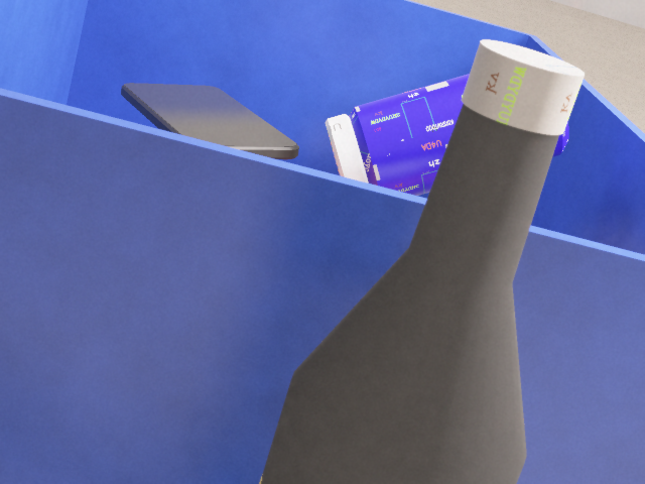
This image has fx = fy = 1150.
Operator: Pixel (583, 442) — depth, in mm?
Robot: Roughly 487 millimetres from the viewpoint.
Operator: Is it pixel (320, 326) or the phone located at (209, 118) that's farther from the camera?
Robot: The phone located at (209, 118) is farther.
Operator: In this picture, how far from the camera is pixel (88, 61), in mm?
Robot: Estimated at 1014 millimetres.
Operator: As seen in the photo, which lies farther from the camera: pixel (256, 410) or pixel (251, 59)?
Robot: Pixel (251, 59) lies farther out.
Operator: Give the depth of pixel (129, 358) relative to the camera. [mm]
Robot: Looks like 465 millimetres.
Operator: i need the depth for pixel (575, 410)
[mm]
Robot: It's about 481 millimetres away.
